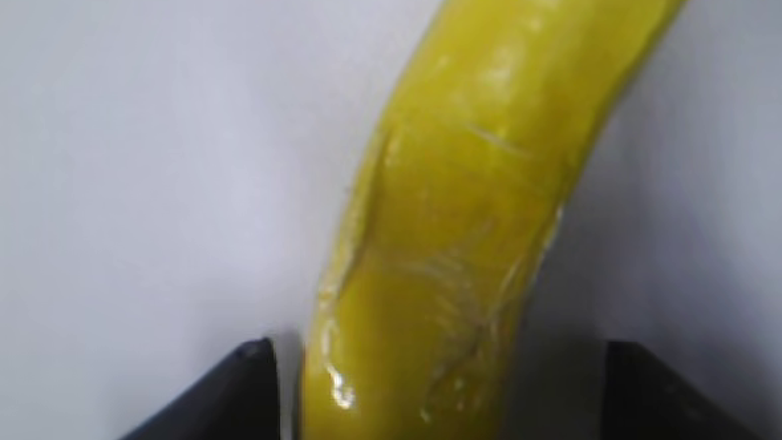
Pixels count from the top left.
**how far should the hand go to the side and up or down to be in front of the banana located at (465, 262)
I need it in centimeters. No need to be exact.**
Go 0 centimetres to the right and 3 centimetres up.

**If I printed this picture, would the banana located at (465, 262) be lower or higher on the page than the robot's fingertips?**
The banana located at (465, 262) is higher in the picture.

